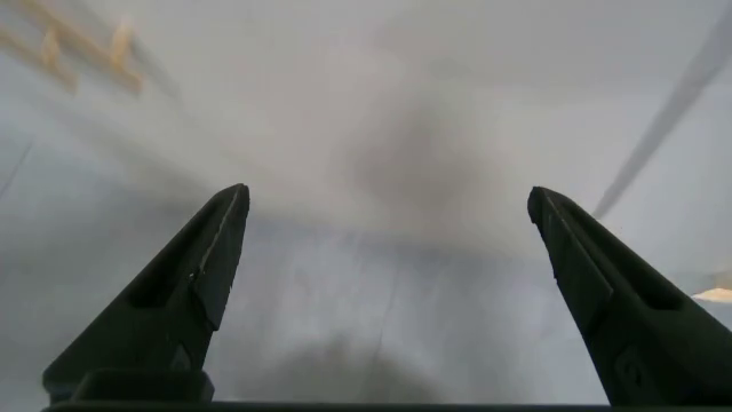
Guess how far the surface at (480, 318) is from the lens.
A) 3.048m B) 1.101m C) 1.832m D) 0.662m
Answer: D)
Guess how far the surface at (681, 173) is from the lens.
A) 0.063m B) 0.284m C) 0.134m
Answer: B)
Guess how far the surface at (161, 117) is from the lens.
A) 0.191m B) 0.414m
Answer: B)
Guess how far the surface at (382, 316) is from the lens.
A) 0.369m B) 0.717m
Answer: B)
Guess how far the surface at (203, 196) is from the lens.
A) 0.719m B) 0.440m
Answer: A)
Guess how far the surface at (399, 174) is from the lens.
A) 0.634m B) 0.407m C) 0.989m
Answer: B)
